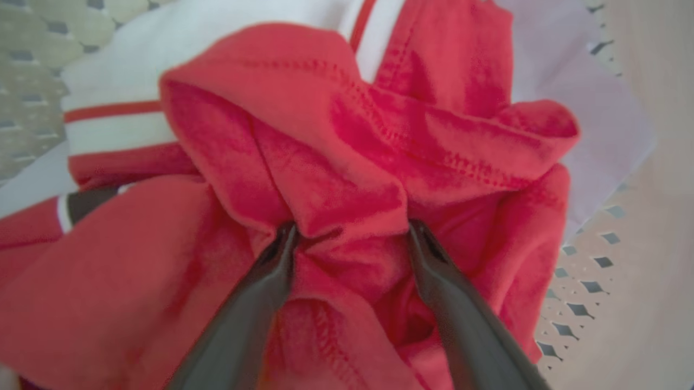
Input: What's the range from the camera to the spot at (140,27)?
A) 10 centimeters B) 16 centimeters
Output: A
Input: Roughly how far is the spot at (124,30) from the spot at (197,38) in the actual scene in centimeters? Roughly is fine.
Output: 3 centimeters.
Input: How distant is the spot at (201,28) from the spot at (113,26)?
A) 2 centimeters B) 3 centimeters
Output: B
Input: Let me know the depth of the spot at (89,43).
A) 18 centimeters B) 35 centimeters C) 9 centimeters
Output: C
